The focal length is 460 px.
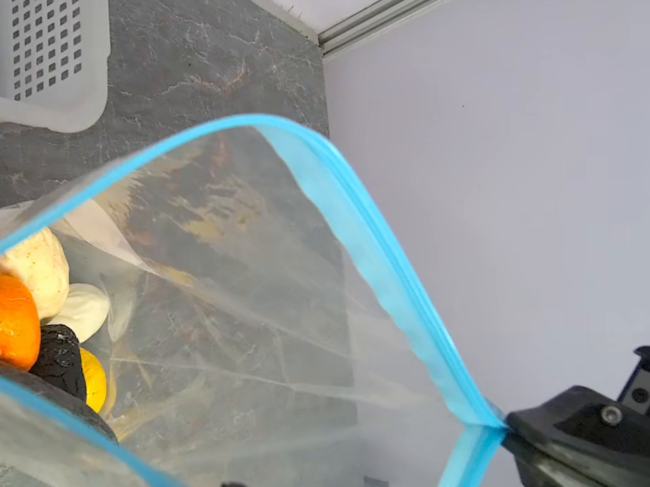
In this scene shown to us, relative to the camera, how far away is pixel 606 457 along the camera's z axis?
0.547 feet

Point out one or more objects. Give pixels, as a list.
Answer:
- zipper (383, 239)

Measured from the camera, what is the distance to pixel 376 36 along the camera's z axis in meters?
0.846

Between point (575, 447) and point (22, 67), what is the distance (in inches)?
15.78

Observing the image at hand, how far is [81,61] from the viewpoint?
0.303 meters

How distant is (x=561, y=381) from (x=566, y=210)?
0.209 meters

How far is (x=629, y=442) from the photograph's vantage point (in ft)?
0.667

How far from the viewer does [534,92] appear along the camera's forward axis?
73.6 cm

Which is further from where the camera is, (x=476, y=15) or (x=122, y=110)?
(x=476, y=15)

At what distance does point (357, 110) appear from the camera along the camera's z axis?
33.54 inches

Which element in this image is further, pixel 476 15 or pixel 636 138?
pixel 476 15

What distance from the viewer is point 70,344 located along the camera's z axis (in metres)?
0.260

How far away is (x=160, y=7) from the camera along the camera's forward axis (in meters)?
0.511

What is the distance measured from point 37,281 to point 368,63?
0.721 m

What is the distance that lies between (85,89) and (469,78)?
615 mm

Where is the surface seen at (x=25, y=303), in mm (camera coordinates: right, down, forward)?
(-167, 32, 225)

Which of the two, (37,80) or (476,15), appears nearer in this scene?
(37,80)

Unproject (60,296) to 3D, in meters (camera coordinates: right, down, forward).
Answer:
(-0.165, 0.031, 0.258)
